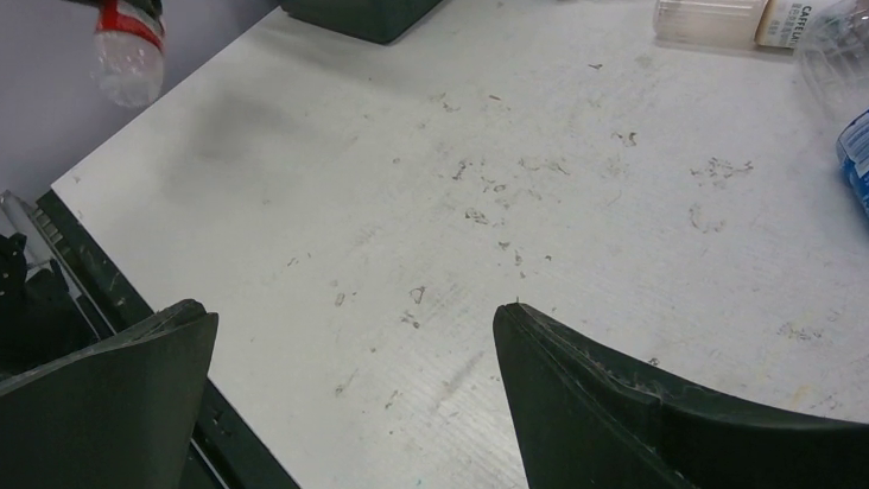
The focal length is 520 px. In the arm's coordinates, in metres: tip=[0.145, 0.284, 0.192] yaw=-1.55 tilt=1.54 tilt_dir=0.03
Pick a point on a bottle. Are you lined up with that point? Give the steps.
Bottle: pixel (724, 8)
Where the gripper would land if lowered vertically: (460, 477)
Error right in the image ≈ 0.254 m
Error up in the image ≈ 0.318 m
Image right, in the arm's axes = (cos(yaw), sin(yaw)) = (cos(-1.55), sin(-1.55)) = (0.021, -1.000)
Image up, in the arm's axes = (-sin(yaw), cos(yaw)) = (1.000, 0.021)
Move = error right * image right + error up * image up = 0.254 * (0.021, -1.000) + 0.318 * (1.000, 0.021) = (0.323, -0.247) m
Goal = tip + move = (0.145, 0.284) + (0.323, -0.247) = (0.468, 0.037) m
Distance to move = sqrt(0.323^2 + (-0.247)^2) = 0.407 m
Lined up (within 0.02 m)? 0.407 >= 0.02, so no
